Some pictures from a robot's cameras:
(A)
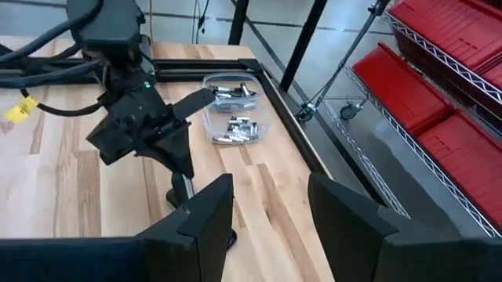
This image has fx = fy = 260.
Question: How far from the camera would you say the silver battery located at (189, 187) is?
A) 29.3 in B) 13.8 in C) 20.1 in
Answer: B)

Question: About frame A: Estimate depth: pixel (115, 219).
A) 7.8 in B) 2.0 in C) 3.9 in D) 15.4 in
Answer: D)

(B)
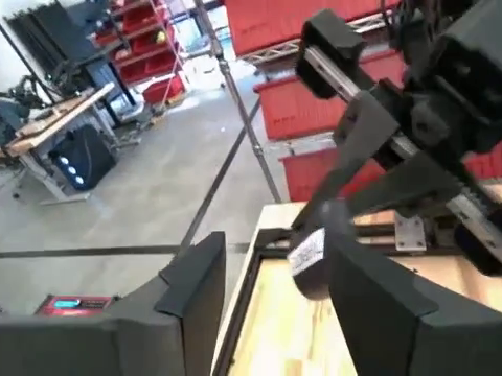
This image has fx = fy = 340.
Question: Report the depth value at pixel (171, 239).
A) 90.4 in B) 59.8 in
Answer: A)

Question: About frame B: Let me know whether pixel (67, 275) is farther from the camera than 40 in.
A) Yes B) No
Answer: A)

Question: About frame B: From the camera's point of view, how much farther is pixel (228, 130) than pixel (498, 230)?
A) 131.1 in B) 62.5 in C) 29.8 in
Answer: A)

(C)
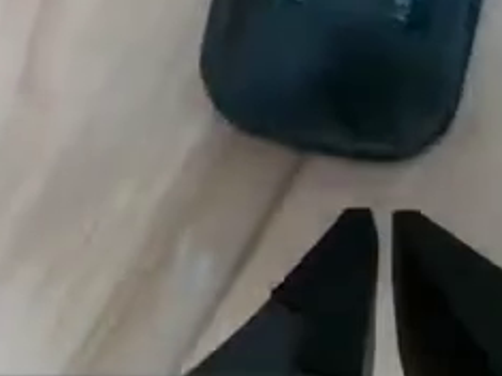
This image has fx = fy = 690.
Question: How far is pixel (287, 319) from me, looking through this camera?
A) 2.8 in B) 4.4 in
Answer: A)

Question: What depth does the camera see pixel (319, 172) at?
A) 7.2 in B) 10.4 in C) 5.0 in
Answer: C)

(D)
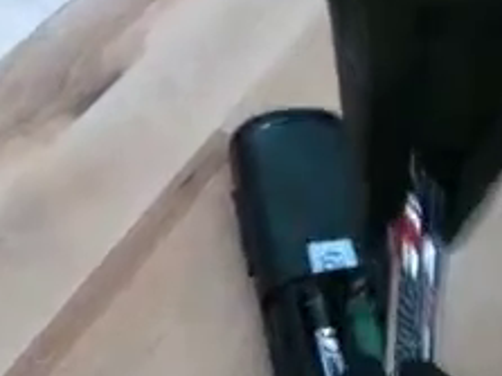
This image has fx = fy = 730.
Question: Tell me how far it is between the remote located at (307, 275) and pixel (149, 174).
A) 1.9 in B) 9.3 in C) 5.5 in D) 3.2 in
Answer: D)

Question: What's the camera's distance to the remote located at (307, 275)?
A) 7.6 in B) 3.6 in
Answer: A)

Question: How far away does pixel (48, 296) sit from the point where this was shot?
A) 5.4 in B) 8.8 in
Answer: B)

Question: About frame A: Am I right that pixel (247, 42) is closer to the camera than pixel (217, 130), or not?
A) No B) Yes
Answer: A)

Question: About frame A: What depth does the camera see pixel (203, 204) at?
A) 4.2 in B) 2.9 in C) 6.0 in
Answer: B)

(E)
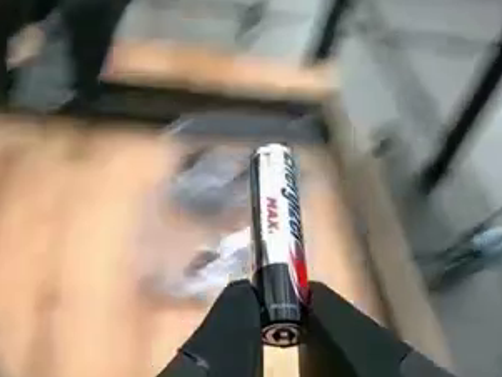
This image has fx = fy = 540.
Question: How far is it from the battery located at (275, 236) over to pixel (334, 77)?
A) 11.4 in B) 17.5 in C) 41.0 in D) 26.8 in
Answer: D)

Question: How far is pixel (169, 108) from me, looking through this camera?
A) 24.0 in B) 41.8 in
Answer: A)

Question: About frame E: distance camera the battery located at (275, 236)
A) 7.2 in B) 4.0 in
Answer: B)

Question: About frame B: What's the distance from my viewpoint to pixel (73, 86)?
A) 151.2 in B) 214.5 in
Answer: A)

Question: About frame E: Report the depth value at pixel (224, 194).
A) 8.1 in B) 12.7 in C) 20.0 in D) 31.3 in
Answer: C)

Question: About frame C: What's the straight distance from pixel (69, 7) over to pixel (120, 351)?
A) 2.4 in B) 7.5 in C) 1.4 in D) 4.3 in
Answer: A)

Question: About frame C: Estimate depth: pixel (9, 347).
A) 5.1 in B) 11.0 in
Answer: A)

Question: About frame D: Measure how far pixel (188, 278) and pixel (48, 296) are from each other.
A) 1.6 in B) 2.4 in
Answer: A)

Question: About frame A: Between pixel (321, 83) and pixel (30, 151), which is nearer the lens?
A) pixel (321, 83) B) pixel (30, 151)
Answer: B)

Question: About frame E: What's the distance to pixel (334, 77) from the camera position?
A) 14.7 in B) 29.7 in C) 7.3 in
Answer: B)

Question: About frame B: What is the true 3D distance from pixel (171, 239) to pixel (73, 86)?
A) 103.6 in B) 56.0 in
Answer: A)

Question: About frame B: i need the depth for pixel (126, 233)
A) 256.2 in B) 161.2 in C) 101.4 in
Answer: C)

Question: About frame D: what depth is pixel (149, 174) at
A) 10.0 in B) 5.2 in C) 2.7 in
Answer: A)

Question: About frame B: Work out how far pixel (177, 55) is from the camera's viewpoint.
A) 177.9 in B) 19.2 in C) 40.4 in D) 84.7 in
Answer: A)

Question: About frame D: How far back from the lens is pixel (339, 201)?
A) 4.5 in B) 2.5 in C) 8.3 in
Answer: C)

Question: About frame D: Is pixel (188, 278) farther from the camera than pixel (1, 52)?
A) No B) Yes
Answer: A)

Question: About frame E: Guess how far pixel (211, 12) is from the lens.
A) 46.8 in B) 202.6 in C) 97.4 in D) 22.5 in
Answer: C)

